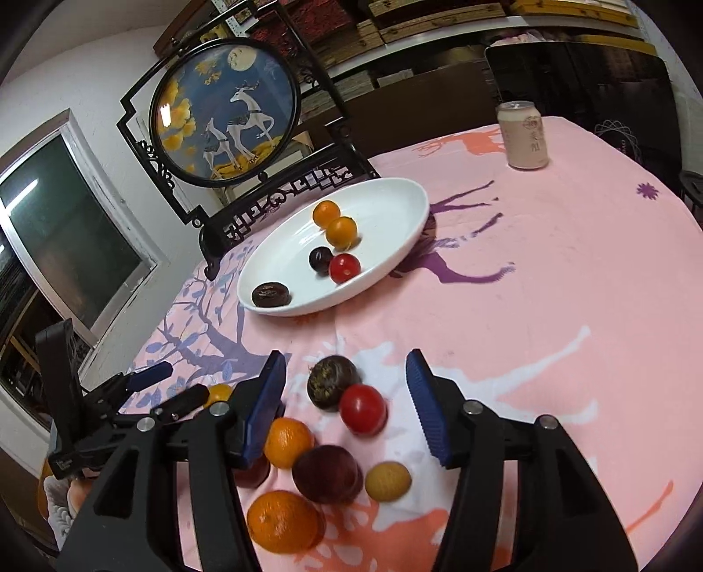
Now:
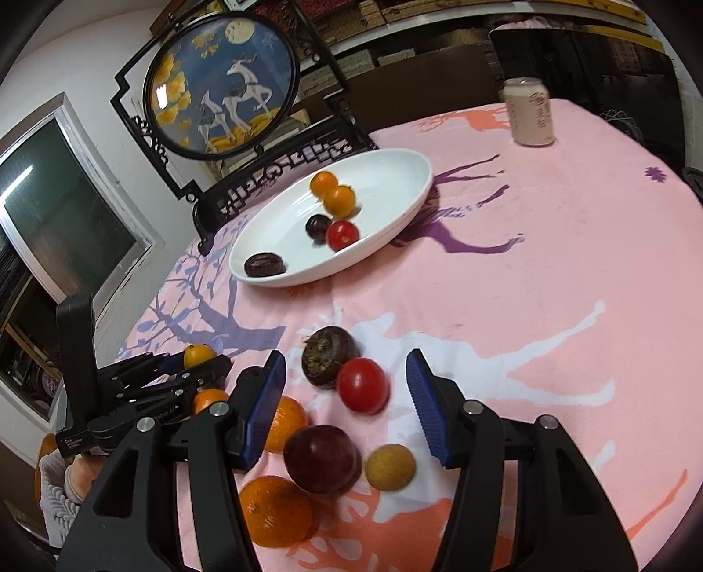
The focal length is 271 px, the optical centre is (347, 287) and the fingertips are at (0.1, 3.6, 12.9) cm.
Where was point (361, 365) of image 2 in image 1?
[362, 390]
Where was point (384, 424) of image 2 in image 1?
[382, 443]
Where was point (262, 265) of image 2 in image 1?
[269, 295]
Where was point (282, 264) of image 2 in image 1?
[288, 294]
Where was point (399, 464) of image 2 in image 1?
[396, 479]
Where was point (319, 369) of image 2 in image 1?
[324, 394]
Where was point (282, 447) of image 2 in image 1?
[290, 465]
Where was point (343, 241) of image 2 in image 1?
[345, 274]
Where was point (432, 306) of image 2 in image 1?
[427, 335]
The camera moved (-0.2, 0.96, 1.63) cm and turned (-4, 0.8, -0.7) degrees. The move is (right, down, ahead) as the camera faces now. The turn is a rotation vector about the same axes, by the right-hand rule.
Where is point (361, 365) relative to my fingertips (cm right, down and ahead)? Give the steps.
Match in image 1: (362, 390)
Lens distortion: small
Corrected for the turn = (362, 390) rotated by (4, -0.8, 0.7) degrees = (357, 369)
Parallax in x = 357 - 361 = -4 px, too small to triangulate
Depth by eye: about 14.5 cm
Right of the camera = (x - centre x) * depth / focal length = (361 - 347) * 14.5 / 271 = 0.7 cm
Down from the camera = (y - centre y) * depth / focal length = (365 - 287) * 14.5 / 271 = 4.2 cm
Offset = (right, down, depth) - fingertips = (0.7, 4.2, 14.5) - (0.1, 3.6, 12.9) = (0.6, 0.6, 1.6) cm
If I closed now, would that point be between the fingertips? maybe
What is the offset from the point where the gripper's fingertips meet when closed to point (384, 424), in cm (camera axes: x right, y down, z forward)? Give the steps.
Match in image 1: (382, 443)
Lens distortion: too large to triangulate
Depth by eye: about 13.9 cm
Right of the camera: about 2.1 cm
Down from the camera: about 7.8 cm
Offset = (right, down, depth) - fingertips = (2.1, 7.8, 13.9) - (0.1, 3.6, 12.9) = (2.0, 4.2, 1.0) cm
If I closed now, would that point be between the fingertips? no
